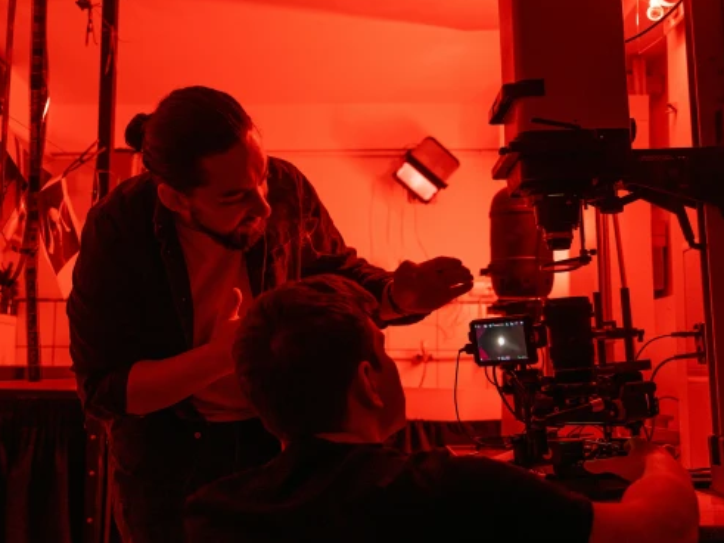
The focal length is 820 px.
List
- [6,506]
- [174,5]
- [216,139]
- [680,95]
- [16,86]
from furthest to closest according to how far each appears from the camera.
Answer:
1. [16,86]
2. [174,5]
3. [680,95]
4. [6,506]
5. [216,139]

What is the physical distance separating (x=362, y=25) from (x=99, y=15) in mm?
1149

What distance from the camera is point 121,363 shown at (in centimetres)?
128

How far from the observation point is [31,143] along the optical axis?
213 centimetres

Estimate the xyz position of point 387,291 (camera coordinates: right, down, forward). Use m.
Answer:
(0.04, 0.03, 1.34)

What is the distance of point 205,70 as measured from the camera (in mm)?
4223

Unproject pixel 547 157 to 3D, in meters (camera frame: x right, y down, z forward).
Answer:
(0.25, -0.16, 1.15)

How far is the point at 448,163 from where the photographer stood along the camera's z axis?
469cm

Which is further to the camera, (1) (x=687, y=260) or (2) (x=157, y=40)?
(2) (x=157, y=40)

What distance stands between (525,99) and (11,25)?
5.07 ft

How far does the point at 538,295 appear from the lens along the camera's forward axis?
88.1 inches

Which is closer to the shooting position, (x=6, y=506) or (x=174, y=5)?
(x=6, y=506)

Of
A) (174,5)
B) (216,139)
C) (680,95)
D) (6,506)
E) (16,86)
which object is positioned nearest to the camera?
(216,139)

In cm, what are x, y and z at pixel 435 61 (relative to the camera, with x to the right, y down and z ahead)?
(36, -105, 411)

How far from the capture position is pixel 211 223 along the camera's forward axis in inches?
49.7

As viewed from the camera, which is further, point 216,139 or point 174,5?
point 174,5

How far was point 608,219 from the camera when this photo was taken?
2889mm

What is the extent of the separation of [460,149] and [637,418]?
3753mm

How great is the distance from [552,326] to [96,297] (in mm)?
769

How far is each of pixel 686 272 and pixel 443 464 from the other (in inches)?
77.4

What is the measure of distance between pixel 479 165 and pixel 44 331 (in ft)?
8.87

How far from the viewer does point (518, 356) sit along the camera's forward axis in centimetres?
151

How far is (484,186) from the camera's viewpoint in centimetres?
479
